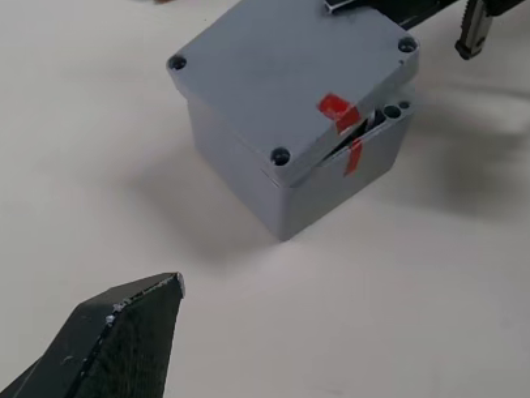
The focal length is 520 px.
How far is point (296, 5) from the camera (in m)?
0.200
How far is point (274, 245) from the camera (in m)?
0.237
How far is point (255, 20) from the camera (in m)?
0.200
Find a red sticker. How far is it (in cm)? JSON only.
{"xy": [332, 106], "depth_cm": 18.5}
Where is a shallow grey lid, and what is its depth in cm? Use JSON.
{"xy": [280, 64], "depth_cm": 19.2}
